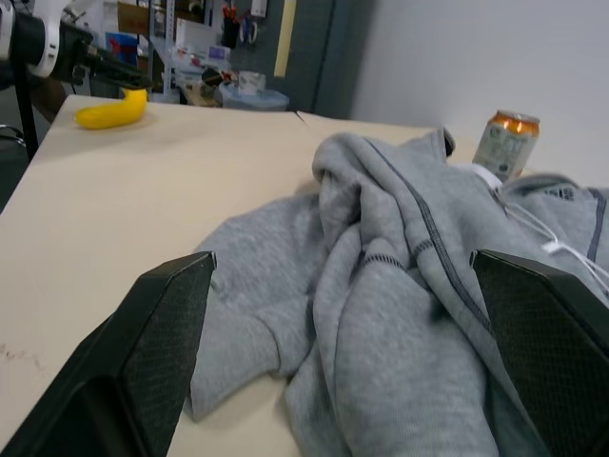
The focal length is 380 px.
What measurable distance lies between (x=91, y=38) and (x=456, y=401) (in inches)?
19.61

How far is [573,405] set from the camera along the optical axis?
6.5cm

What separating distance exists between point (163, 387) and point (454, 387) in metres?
0.123

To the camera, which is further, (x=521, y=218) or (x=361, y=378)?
(x=521, y=218)

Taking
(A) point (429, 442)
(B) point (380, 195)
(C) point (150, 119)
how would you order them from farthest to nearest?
(C) point (150, 119)
(B) point (380, 195)
(A) point (429, 442)

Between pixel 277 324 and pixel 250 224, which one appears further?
pixel 250 224

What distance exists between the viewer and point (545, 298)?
73 mm

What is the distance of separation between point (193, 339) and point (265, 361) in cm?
9.9

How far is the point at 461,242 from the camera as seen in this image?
208mm

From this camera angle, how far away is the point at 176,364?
0.248 ft

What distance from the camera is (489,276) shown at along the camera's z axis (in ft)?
0.319

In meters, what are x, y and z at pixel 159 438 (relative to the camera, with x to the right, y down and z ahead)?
(-0.025, 0.038, 0.067)

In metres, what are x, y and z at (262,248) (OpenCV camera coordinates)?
(-0.026, 0.015, 0.259)

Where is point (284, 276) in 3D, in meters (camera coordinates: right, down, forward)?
(-0.010, 0.032, 0.246)

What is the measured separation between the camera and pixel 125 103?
52.2 centimetres

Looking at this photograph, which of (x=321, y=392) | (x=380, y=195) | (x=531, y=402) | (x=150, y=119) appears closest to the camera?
(x=531, y=402)

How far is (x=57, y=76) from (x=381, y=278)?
1.424ft

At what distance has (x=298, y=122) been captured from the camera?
0.722 meters

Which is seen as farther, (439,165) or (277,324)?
(439,165)

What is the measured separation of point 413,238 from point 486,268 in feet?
0.424

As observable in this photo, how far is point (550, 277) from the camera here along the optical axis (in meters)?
0.075

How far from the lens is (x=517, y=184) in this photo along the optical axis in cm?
34.9

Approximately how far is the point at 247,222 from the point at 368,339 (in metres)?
0.141
